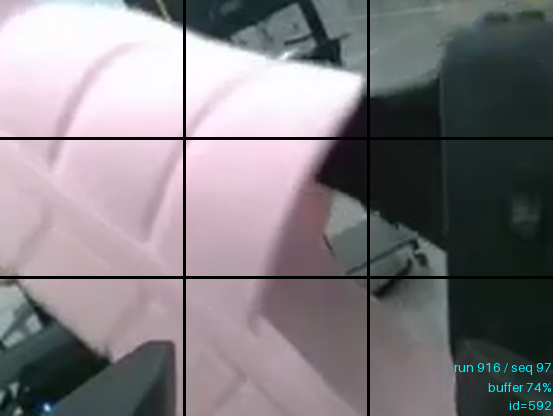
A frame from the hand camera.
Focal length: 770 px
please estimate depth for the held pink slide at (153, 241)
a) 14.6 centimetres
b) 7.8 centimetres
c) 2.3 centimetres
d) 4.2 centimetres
a
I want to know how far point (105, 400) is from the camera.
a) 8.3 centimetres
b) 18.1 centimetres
a
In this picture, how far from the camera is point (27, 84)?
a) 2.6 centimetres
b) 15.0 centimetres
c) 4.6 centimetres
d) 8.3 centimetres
b
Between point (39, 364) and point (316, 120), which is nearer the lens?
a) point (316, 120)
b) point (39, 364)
a
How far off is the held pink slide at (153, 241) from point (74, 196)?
1.8 centimetres
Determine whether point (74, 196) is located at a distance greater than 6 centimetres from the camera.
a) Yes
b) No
a
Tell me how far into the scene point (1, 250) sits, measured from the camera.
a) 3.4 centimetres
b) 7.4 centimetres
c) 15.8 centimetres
c
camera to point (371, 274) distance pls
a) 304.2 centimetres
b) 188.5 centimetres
a
